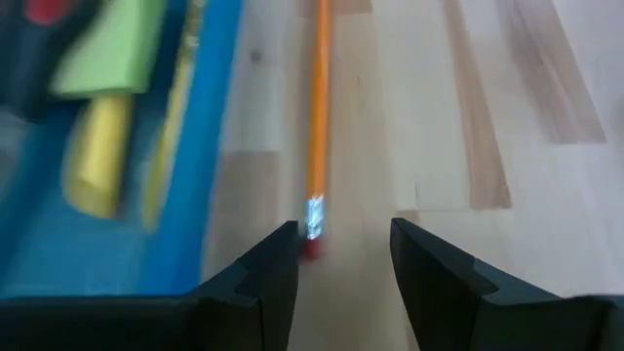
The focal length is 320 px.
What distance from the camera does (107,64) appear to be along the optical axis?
12.1 cm

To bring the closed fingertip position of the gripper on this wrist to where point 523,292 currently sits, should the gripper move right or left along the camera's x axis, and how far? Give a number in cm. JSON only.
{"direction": "right", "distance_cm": 2.9}

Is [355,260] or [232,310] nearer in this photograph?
[232,310]

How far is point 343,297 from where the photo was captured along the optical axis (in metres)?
0.108

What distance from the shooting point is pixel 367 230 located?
116mm

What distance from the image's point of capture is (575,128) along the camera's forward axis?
0.128 m

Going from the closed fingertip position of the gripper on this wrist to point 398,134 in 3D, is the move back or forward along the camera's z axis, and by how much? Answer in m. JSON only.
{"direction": "forward", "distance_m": 0.021}

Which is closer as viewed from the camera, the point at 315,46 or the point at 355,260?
the point at 355,260

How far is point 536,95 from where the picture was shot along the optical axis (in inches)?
5.32

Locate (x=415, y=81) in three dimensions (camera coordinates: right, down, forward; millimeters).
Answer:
(45, -43, 140)

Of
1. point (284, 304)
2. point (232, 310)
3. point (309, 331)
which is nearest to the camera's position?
point (232, 310)

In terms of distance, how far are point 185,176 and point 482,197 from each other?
105 millimetres

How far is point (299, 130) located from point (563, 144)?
4.20 inches

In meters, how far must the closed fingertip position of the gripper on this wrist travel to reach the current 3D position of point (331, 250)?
0.009

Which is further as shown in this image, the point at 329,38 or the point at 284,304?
the point at 329,38

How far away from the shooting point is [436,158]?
0.412ft

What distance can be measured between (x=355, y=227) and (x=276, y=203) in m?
0.031

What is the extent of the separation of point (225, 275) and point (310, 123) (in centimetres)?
8.2

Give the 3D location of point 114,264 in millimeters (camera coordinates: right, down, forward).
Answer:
(-73, 32, 115)

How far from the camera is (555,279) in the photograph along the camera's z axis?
10.7cm

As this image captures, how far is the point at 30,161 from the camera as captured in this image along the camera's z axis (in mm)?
124

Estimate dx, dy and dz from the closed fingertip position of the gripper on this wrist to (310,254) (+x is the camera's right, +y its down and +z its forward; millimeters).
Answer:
(-12, 8, 4)

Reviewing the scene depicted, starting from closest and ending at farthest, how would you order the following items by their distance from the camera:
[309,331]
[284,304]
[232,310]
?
[232,310] < [284,304] < [309,331]

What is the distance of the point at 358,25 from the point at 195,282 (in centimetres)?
13.4

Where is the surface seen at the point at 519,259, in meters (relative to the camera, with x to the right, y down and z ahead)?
(0.072, 0.028, 0.110)

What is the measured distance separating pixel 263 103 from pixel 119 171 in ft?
0.209

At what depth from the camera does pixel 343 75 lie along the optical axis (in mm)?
143
